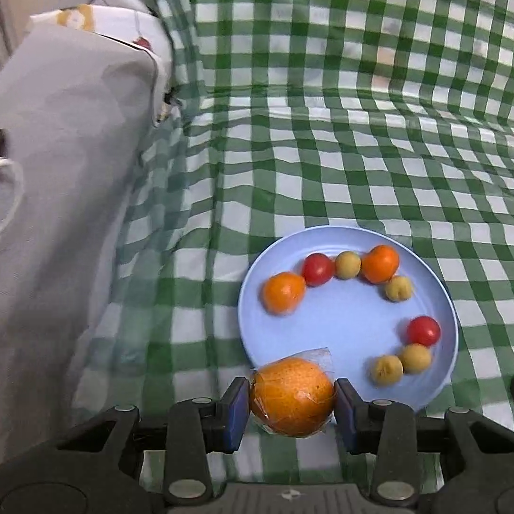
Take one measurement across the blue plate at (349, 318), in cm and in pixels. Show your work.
Physical size: about 19.8 cm
Opposite edges: (245, 278), (458, 343)
Size in pixels = sqrt((458 - 245)^2 + (343 - 278)^2) = 223 px
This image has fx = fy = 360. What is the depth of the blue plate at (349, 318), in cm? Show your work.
Distance = focal length * physical size / size in pixels = 360 * 19.8 / 223 = 32.0 cm
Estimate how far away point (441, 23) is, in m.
0.428
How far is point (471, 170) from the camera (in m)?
0.467
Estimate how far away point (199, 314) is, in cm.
30.0
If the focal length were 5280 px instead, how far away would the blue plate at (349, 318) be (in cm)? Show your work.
Distance = focal length * physical size / size in pixels = 5280 * 19.8 / 223 = 468.8 cm
